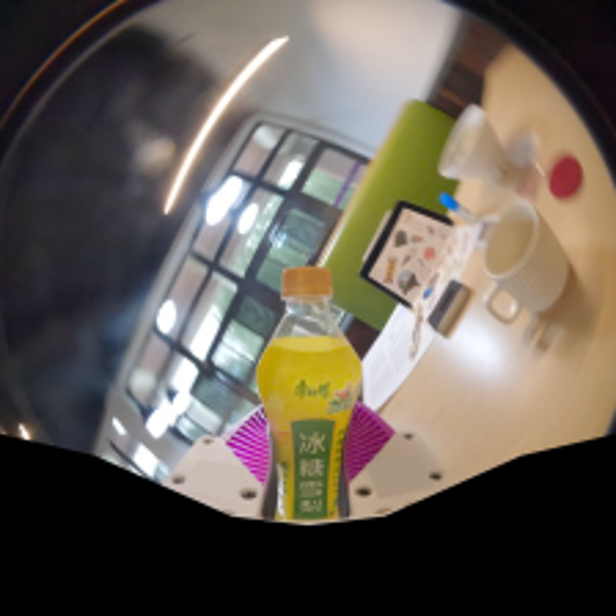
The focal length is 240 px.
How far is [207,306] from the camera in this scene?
111.37 inches

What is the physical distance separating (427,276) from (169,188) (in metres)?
2.848

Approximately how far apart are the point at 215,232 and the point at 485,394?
120.82 inches

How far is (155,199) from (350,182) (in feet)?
7.445

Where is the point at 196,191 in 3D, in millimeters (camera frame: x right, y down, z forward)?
(-1462, -1496, 2601)

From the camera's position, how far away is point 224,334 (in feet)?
9.340

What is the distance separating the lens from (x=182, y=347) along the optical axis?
114.05 inches

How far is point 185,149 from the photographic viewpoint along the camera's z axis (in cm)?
200.1

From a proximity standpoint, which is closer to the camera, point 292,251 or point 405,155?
point 405,155

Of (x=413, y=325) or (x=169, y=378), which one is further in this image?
(x=169, y=378)

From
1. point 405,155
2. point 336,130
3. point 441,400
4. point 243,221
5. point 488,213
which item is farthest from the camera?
point 243,221

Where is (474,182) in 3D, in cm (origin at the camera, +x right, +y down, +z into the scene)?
(42.6, -32.0, 44.3)

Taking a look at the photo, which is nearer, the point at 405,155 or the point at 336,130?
the point at 405,155

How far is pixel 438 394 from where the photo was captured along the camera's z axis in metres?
0.269

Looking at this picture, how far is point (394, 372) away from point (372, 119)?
2260mm

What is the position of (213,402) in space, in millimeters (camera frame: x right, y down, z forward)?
(-1322, 1319, 2923)

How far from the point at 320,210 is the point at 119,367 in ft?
11.881

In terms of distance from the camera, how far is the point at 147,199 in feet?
6.582

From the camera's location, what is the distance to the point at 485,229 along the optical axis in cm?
31.8

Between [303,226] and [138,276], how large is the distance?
7.120 feet

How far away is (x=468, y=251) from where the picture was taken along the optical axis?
14.09 inches

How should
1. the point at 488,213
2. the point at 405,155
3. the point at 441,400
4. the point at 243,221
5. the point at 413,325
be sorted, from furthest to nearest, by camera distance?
the point at 243,221 > the point at 405,155 > the point at 413,325 > the point at 488,213 > the point at 441,400

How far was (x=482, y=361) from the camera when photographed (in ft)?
0.706
